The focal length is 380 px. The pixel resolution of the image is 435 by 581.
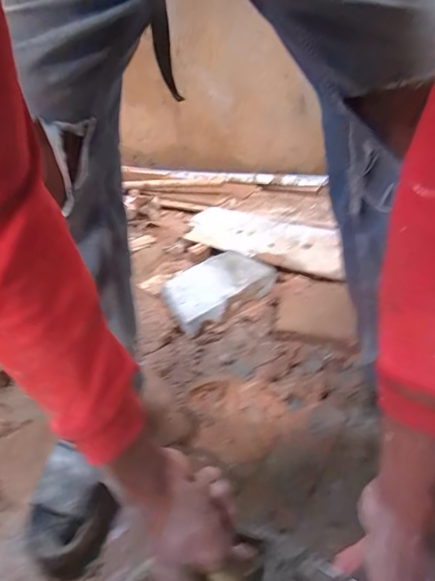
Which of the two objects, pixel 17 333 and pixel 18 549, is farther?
pixel 18 549

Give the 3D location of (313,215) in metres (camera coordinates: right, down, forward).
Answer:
(0.357, -0.280, 1.405)

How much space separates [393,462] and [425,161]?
0.768 ft

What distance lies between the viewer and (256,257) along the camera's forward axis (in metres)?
1.195

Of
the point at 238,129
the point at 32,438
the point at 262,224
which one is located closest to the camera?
the point at 32,438

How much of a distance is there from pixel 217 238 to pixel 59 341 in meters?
1.075

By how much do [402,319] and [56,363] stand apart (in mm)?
258

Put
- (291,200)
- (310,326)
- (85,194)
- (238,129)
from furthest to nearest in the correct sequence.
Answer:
(238,129) > (291,200) > (310,326) > (85,194)

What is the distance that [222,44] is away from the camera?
65.41 inches

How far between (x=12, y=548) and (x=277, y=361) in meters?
0.587

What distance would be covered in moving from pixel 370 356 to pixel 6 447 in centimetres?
69.9

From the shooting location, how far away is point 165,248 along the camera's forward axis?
1.382 meters

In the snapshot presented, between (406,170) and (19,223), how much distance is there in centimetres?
27.6

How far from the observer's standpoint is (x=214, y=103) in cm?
176.9

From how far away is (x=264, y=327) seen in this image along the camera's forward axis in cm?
96.7

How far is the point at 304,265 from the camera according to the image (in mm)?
1167

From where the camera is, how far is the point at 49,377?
0.900ft

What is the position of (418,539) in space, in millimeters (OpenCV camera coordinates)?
(156, 194, 292)

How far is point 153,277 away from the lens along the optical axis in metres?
1.244

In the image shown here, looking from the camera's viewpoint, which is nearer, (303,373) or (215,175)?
(303,373)

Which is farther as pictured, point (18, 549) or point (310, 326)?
point (310, 326)

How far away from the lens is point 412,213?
10.73 inches

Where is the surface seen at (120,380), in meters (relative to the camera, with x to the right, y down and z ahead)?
(-0.080, 0.074, 0.310)
